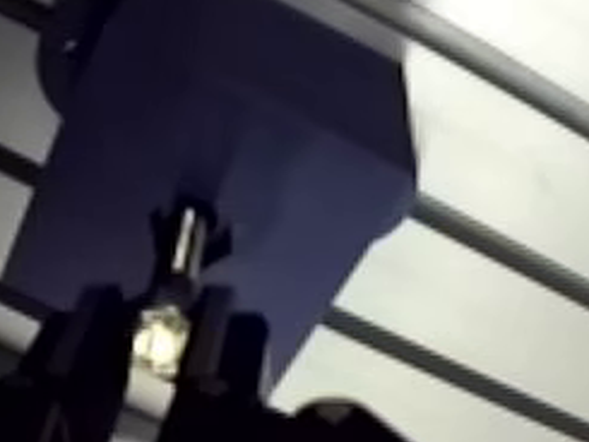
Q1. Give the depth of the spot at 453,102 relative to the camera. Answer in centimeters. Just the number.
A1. 26.4

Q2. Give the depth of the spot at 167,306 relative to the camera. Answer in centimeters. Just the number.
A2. 17.9

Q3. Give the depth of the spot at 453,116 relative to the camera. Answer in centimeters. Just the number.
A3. 26.6

